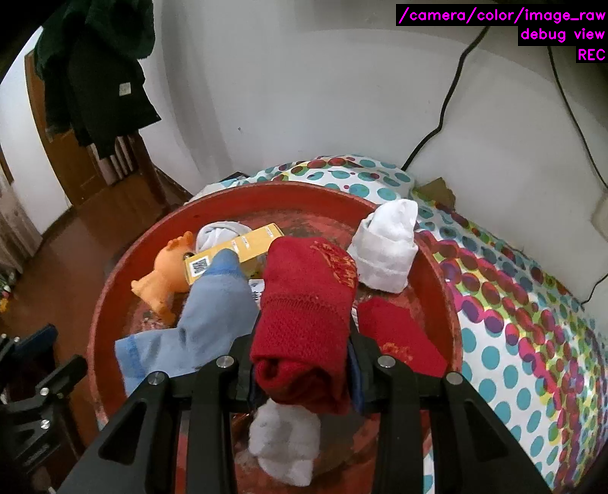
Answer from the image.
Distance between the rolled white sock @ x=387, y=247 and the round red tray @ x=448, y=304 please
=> Around 69 millimeters, point to point.
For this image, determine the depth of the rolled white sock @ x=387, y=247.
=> It's 184 millimeters away.
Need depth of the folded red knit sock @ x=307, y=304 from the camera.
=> That's 88 millimeters.
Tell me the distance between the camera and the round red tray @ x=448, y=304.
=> Depth: 157 millimeters.
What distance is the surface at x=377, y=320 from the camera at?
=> I'd estimate 154 millimeters.
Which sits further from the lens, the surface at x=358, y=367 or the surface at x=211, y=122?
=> The surface at x=211, y=122, it's more distant.
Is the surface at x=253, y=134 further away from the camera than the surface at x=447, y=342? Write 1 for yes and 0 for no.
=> 1
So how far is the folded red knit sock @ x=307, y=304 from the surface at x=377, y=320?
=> Estimated: 87 millimeters.
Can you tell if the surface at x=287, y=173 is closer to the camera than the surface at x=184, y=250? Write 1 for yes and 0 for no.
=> 0
